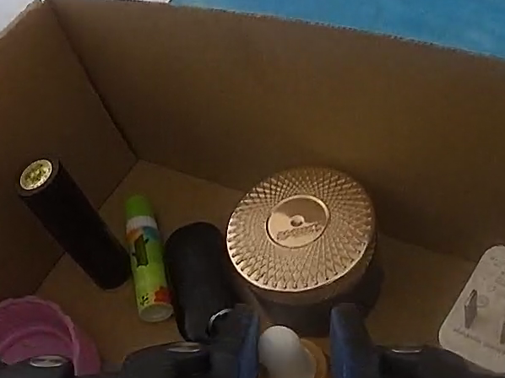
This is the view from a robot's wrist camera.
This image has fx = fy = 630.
Seen by the camera, which item is not farther right, the pink lid or the gold cap at (302, 231)?
Answer:
the pink lid
If a cloth is pulled across the picture starting from the left edge, which gets covered first: the pink lid or the gold cap at (302, 231)?
Answer:
the pink lid
If pixel rows were numbered from the bottom of the photo upward, which of the gold cap at (302, 231) or the pink lid would sit on a lower-numbered row?
Answer:
the pink lid
